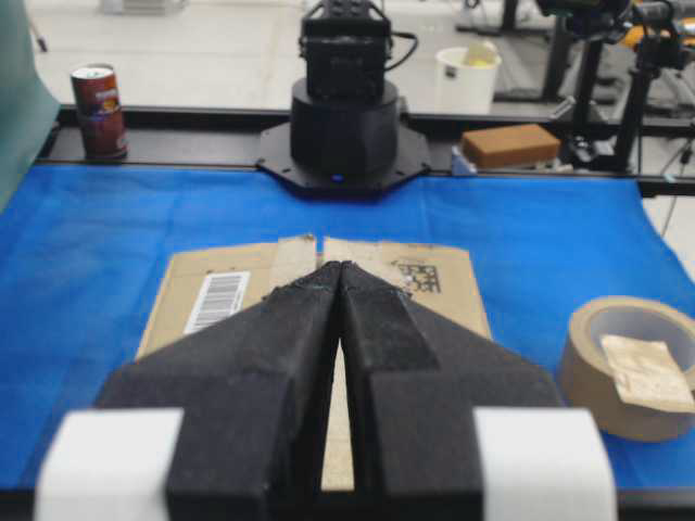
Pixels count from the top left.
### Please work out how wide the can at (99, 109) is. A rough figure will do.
Roughly 5 centimeters.

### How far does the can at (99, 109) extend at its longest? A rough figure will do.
Roughly 12 centimeters.

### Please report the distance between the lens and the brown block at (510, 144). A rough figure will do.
Roughly 85 centimeters.

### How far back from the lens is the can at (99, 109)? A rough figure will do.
Roughly 84 centimeters.

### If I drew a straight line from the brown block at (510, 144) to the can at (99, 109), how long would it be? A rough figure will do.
Roughly 50 centimeters.

